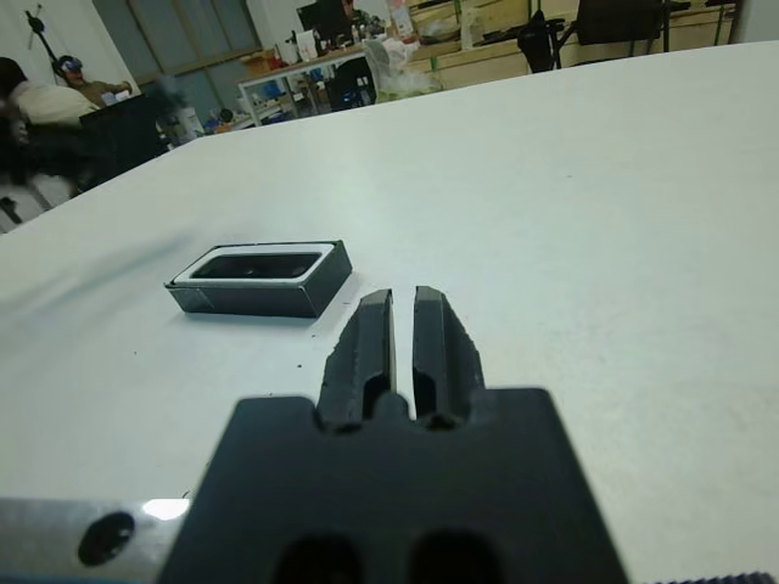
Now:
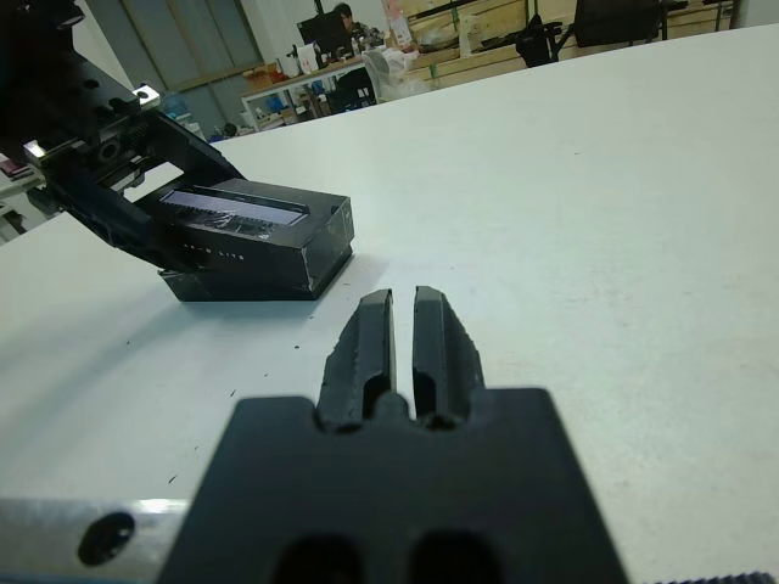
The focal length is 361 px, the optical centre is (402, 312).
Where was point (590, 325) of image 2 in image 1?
[573, 357]
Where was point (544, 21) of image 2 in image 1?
[547, 17]
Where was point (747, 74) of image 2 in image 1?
[742, 96]
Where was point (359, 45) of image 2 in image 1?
[360, 33]
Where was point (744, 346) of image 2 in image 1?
[711, 386]
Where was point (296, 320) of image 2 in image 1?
[297, 337]
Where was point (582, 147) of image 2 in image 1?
[576, 168]
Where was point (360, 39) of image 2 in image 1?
[361, 27]
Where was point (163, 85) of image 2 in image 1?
[159, 68]
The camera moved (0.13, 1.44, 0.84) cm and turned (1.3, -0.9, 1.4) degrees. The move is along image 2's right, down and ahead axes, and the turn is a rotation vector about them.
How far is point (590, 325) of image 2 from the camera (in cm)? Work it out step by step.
In image 1: (573, 357)
Lens distortion: small
Corrected for the turn = (573, 357) rotated by (-1.3, 0.9, -1.4) degrees = (582, 361)
Parallax in y = 361 − 325 = 36 px
Pixels from centre = 361 − 312 = 49 px
Depth = (focal length × move down − pixels from centre × move ahead) / parallax = (361 × 1.44 − 49 × 0.84) / 36 = (519.84 − 41.16) / 36 = 478.68 / 36 = 13.3 cm
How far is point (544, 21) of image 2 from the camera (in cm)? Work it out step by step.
In image 1: (547, 17)
Lens distortion: small
Corrected for the turn = (547, 17) rotated by (-1.3, 0.9, -1.4) degrees = (544, 25)
Parallax in y = 25 − 21 = 4 px, too small to triangulate
Depth by eye ≈ 216.7 cm
